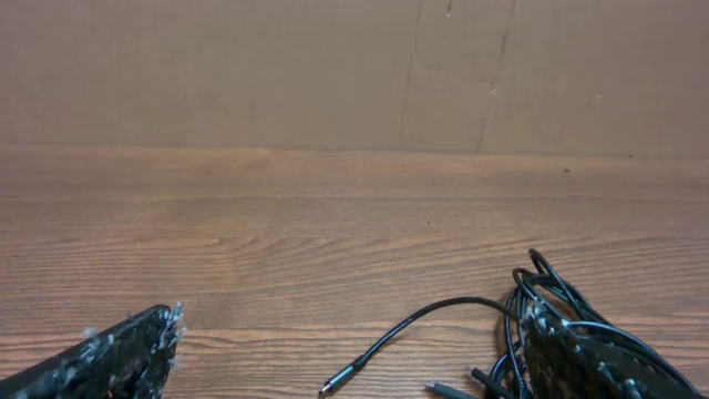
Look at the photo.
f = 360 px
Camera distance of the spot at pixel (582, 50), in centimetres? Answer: Approx. 58.3 centimetres
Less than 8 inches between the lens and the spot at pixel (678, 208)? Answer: No
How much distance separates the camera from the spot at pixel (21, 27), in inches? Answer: Approx. 19.6 inches
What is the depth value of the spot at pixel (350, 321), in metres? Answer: Approx. 0.305 metres
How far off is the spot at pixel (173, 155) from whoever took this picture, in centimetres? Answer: Approx. 56.4 centimetres
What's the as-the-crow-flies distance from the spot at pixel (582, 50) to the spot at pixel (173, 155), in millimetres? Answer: Approx. 681 millimetres
